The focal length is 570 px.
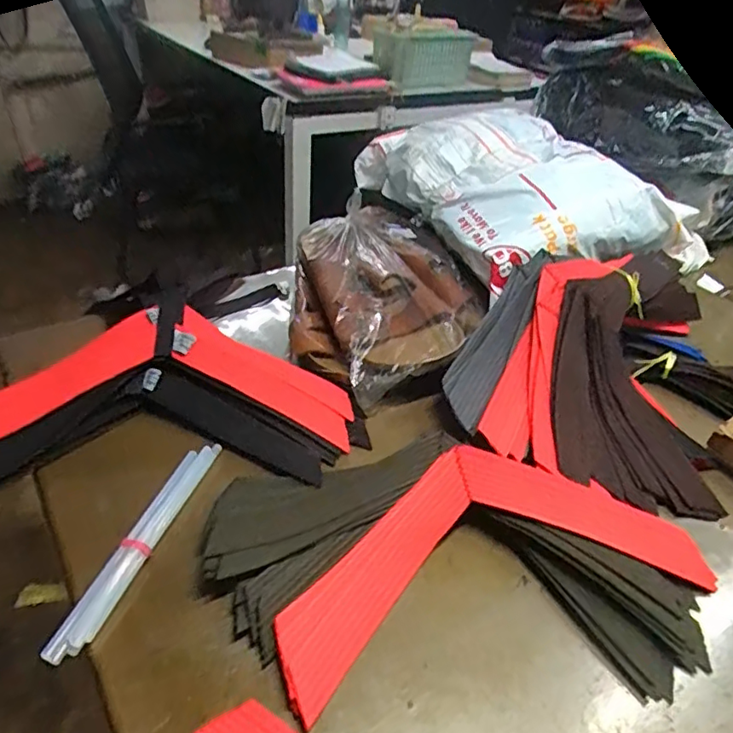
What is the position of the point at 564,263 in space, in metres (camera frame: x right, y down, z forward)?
(0.195, -0.101, 0.557)

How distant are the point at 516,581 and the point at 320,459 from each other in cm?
19.0

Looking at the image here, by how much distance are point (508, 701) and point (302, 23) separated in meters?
2.135

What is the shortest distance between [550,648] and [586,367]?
25.0cm

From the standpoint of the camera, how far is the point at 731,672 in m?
0.390

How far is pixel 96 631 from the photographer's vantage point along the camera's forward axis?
1.238 ft

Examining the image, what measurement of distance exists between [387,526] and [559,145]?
0.501m

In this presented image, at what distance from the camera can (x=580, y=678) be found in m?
0.380

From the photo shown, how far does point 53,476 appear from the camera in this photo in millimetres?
469

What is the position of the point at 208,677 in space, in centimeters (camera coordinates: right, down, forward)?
(-10.0, 19.7, 36.0)

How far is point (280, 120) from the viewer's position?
1378mm

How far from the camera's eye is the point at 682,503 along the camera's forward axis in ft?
1.639

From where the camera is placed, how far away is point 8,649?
3.251ft

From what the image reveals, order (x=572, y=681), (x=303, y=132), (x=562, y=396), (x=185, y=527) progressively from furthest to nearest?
1. (x=303, y=132)
2. (x=562, y=396)
3. (x=185, y=527)
4. (x=572, y=681)

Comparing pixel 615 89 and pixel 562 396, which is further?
pixel 615 89

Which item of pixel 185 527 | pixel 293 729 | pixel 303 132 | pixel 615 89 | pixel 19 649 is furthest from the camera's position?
pixel 303 132

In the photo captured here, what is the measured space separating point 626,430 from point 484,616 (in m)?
0.227

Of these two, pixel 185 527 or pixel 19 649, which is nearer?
pixel 185 527

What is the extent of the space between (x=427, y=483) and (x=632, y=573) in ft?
0.544

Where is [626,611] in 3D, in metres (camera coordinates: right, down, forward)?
(0.191, 0.180, 0.416)

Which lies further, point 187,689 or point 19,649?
point 19,649

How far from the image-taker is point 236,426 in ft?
1.696

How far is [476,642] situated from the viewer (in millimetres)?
394
